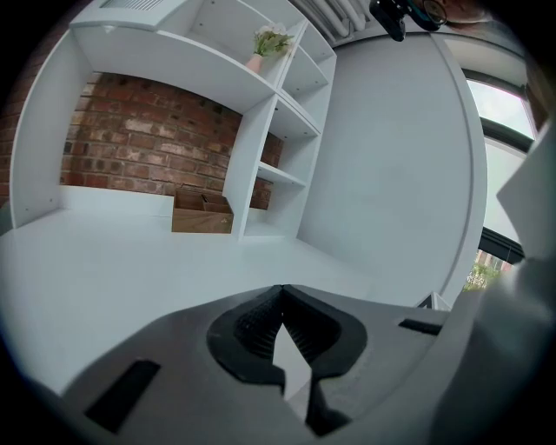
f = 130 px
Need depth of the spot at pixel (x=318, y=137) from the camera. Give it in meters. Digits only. 0.532
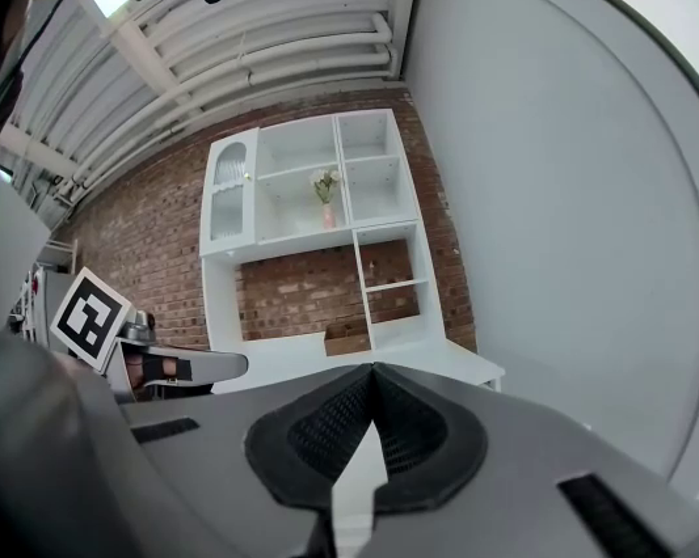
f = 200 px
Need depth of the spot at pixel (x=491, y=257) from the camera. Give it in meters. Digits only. 0.772
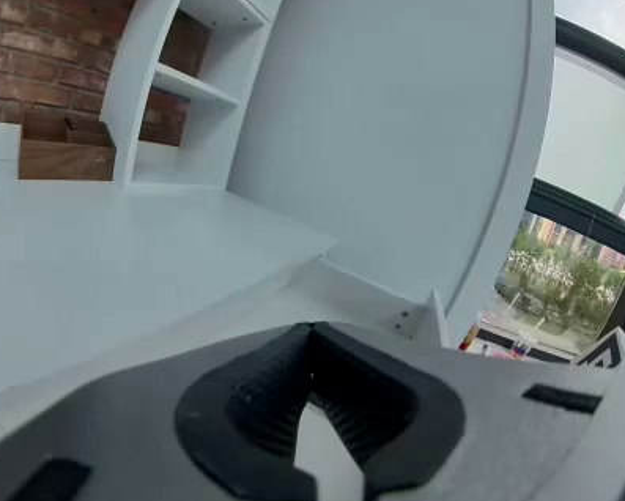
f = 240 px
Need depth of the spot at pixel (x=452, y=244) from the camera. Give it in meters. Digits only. 0.738
